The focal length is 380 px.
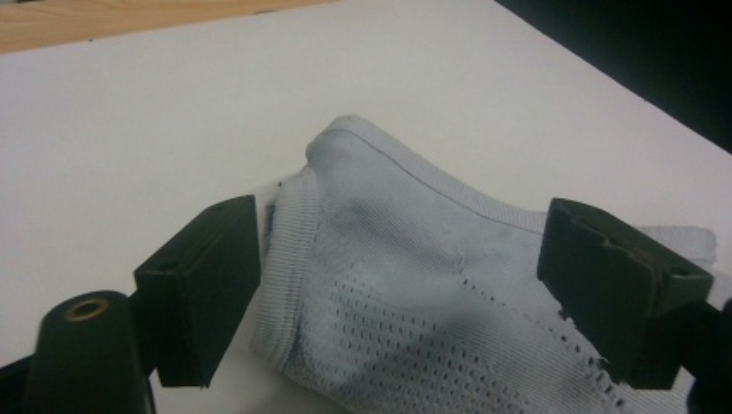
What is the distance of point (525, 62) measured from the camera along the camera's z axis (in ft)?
1.18

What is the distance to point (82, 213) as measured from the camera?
0.574 feet

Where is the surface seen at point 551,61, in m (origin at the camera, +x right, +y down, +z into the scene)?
(0.186, -0.148, 0.374)

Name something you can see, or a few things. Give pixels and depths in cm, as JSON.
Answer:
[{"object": "garment", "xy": [415, 259], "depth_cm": 15.8}]

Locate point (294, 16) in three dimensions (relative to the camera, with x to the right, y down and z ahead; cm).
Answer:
(-6.2, -16.6, 32.3)

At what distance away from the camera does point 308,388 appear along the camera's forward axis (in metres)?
0.15

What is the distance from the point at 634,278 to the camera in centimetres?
6.8

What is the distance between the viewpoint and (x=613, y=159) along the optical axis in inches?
11.62

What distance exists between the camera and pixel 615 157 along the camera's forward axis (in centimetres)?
29.7

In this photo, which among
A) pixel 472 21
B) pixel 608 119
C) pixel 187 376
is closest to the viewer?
pixel 187 376

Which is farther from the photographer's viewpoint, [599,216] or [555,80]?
[555,80]

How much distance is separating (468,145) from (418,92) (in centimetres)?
6.2

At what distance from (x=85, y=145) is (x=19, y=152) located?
0.03 metres

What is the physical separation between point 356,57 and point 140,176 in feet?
0.61

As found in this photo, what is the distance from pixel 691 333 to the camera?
0.210 ft

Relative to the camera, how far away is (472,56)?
34.6 centimetres

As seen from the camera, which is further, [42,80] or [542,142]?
[542,142]

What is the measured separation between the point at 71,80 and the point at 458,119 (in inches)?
9.98
